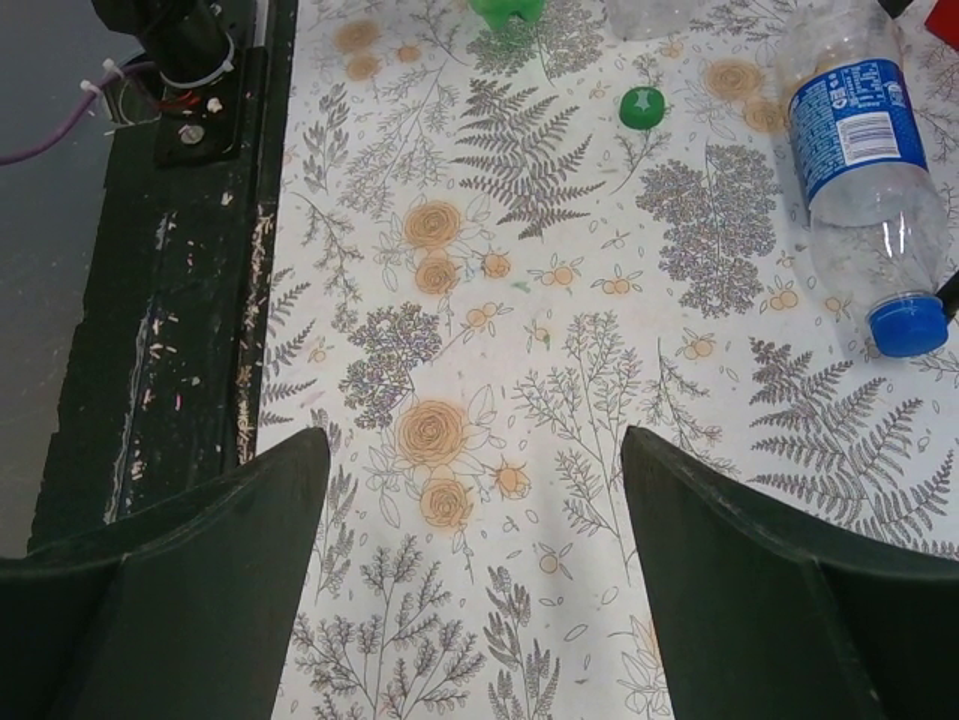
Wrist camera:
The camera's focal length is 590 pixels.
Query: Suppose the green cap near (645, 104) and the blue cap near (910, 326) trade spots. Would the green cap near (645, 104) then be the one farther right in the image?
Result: yes
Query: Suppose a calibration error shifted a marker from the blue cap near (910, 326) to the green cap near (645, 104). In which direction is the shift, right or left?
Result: left
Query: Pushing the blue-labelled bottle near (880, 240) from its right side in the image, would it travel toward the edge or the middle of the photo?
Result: the middle
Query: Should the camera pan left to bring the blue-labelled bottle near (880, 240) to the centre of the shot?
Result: no
